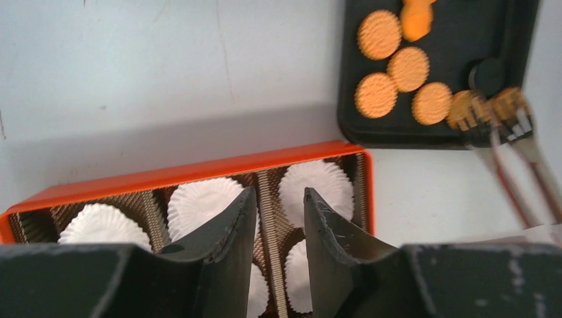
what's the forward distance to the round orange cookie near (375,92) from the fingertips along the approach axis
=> Approx. 176 mm.
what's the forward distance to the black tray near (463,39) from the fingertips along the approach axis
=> Approx. 245 mm.
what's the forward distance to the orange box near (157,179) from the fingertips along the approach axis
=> Approx. 64 mm.
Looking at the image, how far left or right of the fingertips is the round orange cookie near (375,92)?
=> 105 mm to the right to line up with the round orange cookie near (375,92).
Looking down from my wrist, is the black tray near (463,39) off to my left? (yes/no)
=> no
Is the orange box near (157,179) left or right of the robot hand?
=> Should be left.
